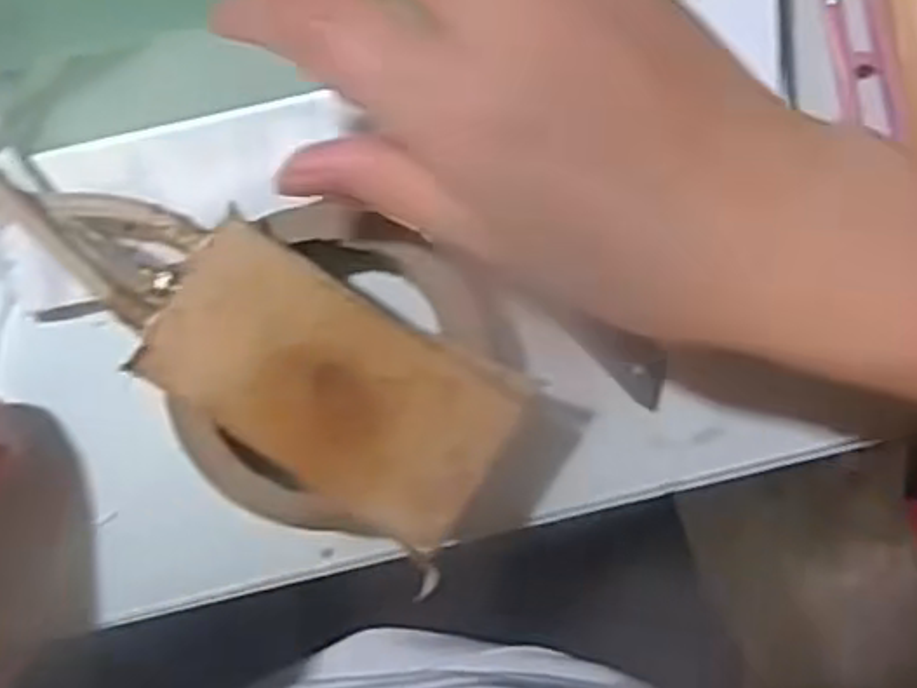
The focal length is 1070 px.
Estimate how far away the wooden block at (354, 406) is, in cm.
29.2
